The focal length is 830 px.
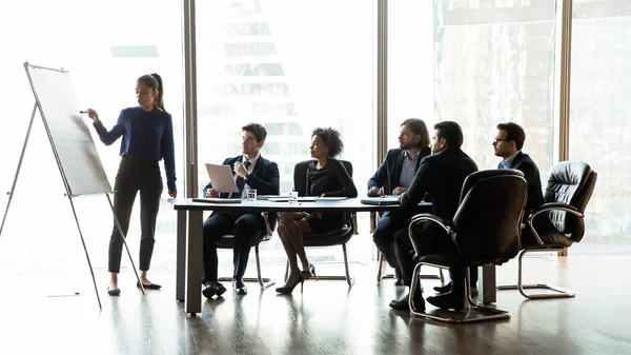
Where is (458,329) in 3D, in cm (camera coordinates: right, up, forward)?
(83, -89, 486)

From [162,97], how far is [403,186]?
2001mm

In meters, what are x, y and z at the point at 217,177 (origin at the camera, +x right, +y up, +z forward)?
(-0.68, 0.00, 5.74)

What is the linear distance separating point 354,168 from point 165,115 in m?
2.15

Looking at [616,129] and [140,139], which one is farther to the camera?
[616,129]

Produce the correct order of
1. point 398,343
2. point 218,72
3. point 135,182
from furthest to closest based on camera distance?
point 218,72 > point 135,182 > point 398,343

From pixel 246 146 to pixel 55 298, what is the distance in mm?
1772

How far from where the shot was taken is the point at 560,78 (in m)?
8.14

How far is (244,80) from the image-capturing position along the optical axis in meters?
7.56

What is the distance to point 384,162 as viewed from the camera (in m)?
6.59

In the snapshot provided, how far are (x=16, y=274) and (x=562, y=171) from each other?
4581mm

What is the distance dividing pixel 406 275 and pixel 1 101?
3.87 metres

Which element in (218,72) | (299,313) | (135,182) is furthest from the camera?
(218,72)

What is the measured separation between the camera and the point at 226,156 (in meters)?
7.51

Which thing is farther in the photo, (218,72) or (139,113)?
(218,72)

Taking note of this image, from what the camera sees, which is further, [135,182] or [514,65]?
[514,65]

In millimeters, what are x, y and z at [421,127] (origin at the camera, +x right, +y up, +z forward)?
(800, 374, 6277)

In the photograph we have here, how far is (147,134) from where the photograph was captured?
632 centimetres

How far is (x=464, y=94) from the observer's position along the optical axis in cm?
805

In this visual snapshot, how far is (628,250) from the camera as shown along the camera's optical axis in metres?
8.45

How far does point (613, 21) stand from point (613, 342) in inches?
185

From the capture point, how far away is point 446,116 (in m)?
8.02

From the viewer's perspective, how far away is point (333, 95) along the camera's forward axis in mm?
7789
